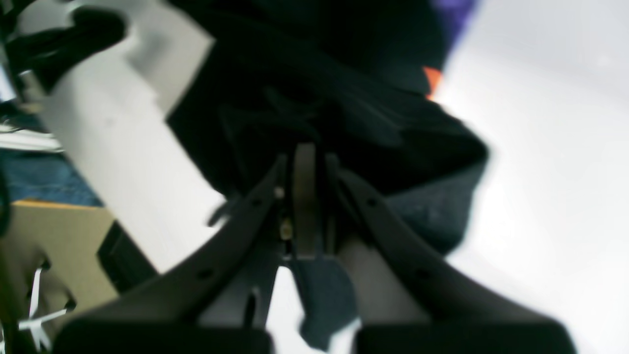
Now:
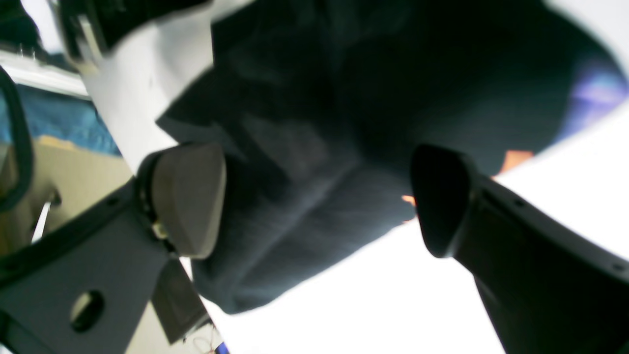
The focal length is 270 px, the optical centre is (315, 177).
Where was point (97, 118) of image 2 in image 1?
[71, 171]
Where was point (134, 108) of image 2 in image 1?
[97, 146]
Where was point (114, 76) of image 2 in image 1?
[76, 122]
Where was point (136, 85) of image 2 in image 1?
[96, 126]
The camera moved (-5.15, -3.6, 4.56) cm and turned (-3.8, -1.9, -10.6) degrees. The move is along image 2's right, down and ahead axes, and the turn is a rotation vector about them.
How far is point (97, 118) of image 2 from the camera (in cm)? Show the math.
Match in image 1: (71, 171)
Lens distortion: small
Corrected for the turn = (71, 171) rotated by (3.8, 1.9, 10.6) degrees = (91, 110)
Parallax in y = 110 - 118 = -8 px, too small to triangulate
Estimated depth ≈ 82.8 cm
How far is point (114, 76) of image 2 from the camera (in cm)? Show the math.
Match in image 1: (76, 122)
Lens distortion: small
Corrected for the turn = (76, 122) rotated by (3.8, 1.9, 10.6) degrees = (102, 63)
Parallax in y = 63 - 76 = -13 px
Pixels from centre = 63 - 177 = -114 px
Depth = (focal length × move down - pixels from centre × move ahead) / parallax = (270 × (-3.6) - (-114) × 4.56) / (-13) = (-972 - (-519.84)) / (-13) = -452.16 / (-13) = 34.8 cm
